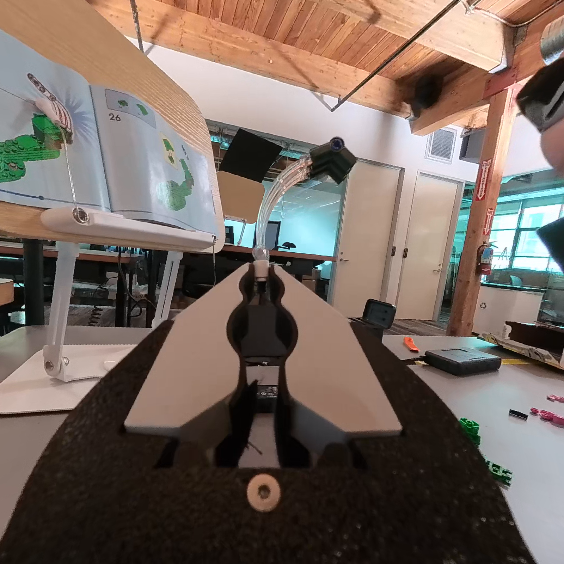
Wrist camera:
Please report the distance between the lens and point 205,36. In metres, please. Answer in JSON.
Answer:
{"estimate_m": 3.34}
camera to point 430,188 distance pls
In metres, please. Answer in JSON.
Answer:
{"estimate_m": 4.88}
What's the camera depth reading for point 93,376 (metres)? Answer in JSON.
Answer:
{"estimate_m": 0.28}
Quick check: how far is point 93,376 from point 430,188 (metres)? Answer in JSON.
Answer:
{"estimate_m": 5.49}
